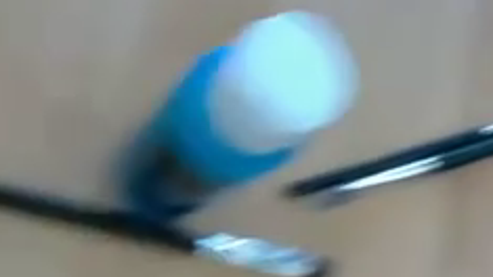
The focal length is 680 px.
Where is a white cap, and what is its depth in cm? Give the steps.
Position in the image: (286, 76)
Opposite edges: (259, 21), (299, 142)
Apparent span = sqrt((299 - 259)^2 + (142 - 21)^2) = 127 px
Actual span ≈ 2.8 cm
Distance from the camera = focal length * actual span / apparent span = 680 * 2.8 / 127 = 15.0 cm
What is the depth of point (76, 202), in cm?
22.7
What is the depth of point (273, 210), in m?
0.26
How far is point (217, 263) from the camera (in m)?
0.24
